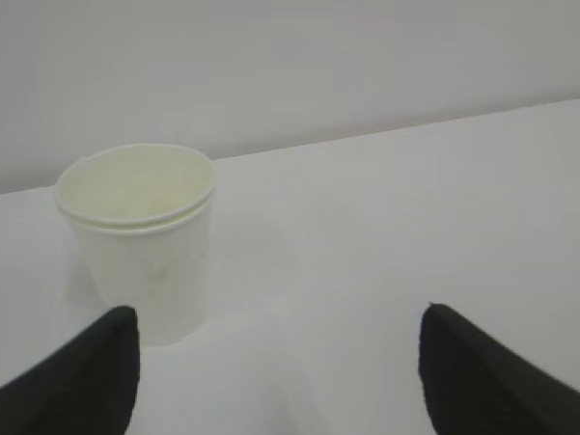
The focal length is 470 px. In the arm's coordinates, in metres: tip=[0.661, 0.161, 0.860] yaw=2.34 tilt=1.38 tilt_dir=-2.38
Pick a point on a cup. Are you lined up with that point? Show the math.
Cup: at (141, 242)
Spot straight below the gripper: below the picture
Gap right in the picture ~ -0.057 m
Gap up in the picture ~ 0.079 m
Picture right, in the arm's axes = (cos(yaw), sin(yaw)) = (cos(2.34), sin(2.34)) = (-0.696, 0.718)
Picture up, in the arm's axes = (-sin(yaw), cos(yaw)) = (-0.718, -0.696)
Move = gap right * picture right + gap up * picture up = -0.057 * (-0.696, 0.718) + 0.079 * (-0.718, -0.696) = (-0.017, -0.096) m
Goal = tip + move = (0.661, 0.161) + (-0.017, -0.096) = (0.644, 0.065) m
Distance to move = sqrt((-0.017)**2 + (-0.096)**2) = 0.097 m
Lined up (within 0.02 m)? 0.097 >= 0.02, so no
